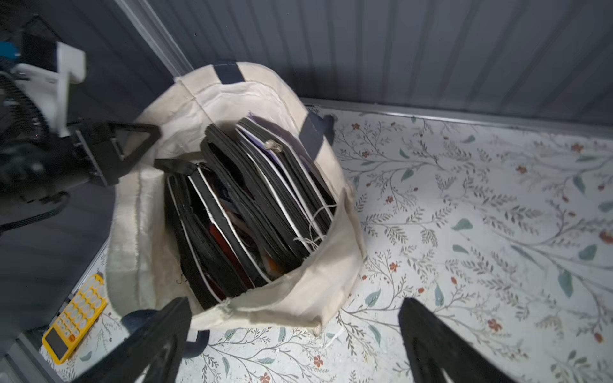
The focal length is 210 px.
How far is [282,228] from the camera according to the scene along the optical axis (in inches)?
10.35

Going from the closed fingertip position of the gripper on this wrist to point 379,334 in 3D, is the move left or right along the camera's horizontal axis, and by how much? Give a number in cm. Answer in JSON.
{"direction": "right", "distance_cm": 12.3}

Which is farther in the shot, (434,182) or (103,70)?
(103,70)

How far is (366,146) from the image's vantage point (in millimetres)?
466

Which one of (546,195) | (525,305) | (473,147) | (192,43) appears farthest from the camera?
(192,43)

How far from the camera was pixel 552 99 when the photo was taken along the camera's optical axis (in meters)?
0.378

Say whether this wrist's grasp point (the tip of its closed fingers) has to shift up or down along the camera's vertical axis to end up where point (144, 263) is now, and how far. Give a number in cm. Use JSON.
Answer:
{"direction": "down", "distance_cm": 3.1}

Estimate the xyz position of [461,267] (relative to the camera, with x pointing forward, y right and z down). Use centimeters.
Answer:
(33.6, 25.6, 11.6)

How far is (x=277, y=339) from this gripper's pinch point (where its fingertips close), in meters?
0.322

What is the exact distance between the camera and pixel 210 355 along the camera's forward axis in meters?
0.372

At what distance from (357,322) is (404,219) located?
0.595ft

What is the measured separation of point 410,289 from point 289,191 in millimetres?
250

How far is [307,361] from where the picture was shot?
0.335 meters

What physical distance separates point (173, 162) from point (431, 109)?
1.709 feet

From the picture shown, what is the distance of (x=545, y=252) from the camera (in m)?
0.319

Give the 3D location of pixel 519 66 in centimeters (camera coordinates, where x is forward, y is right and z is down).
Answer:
(35.6, 36.8, -18.8)

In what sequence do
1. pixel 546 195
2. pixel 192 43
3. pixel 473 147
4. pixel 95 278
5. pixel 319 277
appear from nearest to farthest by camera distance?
pixel 319 277, pixel 546 195, pixel 473 147, pixel 95 278, pixel 192 43

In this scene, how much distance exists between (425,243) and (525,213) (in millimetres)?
159

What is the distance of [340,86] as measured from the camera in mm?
515

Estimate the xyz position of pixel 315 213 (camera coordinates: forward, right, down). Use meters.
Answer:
(0.261, 0.021, 0.028)

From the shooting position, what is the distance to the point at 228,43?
0.535 metres

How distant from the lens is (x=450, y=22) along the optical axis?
13.50 inches

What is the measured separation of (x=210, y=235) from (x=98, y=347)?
38.1 centimetres

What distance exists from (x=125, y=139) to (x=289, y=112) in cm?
21.3

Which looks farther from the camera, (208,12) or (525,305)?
(208,12)

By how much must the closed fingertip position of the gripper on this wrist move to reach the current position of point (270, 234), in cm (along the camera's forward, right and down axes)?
(17.0, -3.4, 0.2)

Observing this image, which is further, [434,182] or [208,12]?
[208,12]
